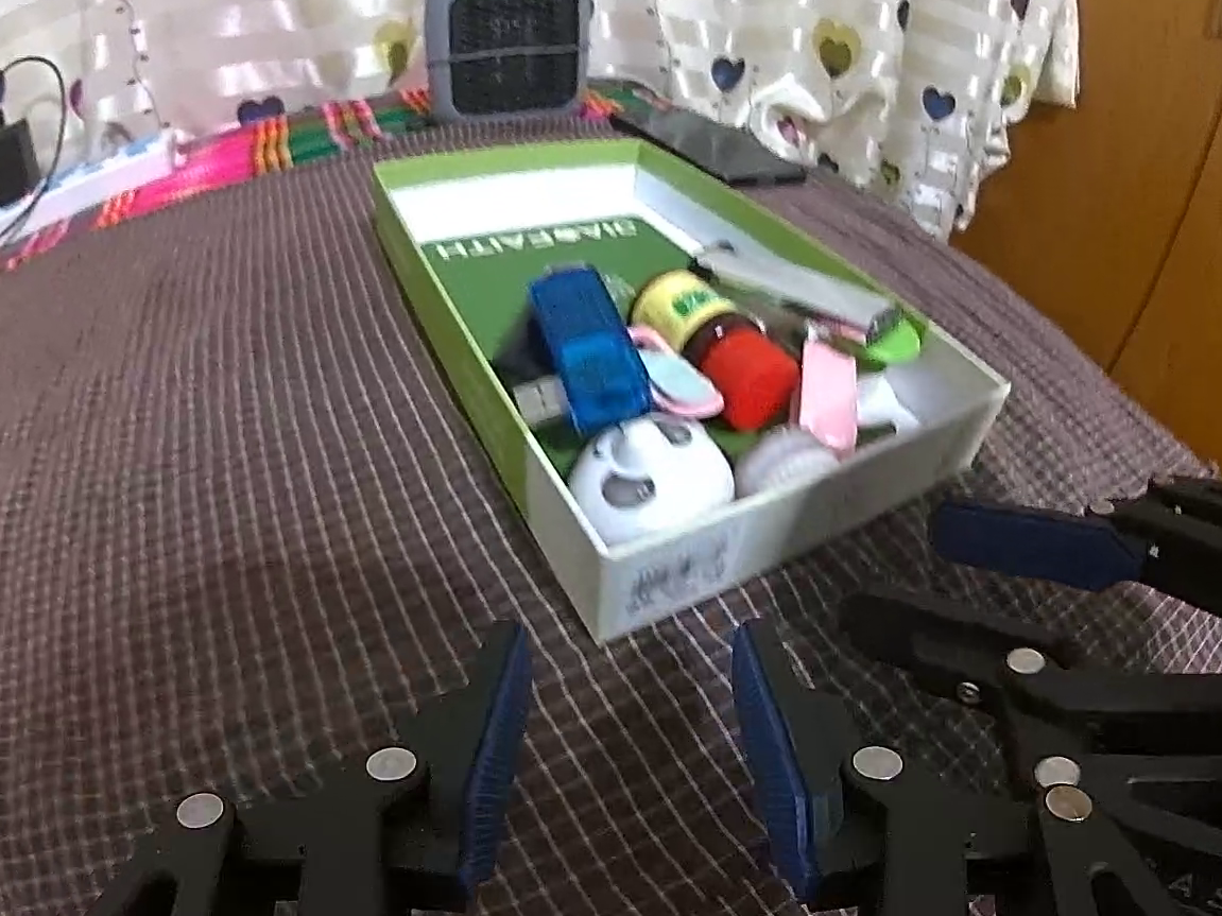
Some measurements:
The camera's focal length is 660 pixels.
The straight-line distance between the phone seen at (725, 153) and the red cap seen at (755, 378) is 28.5 cm.
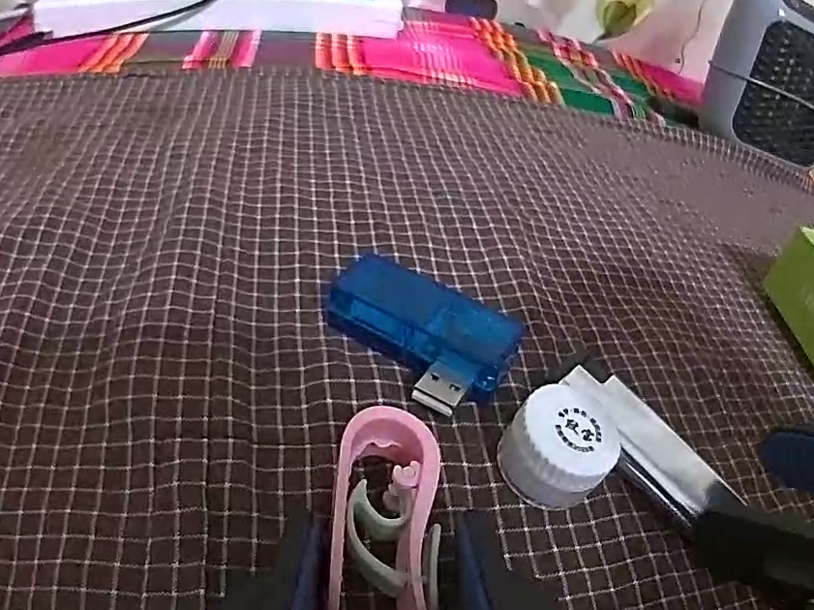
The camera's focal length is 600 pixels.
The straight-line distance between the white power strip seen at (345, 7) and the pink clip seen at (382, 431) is 32.9 cm.
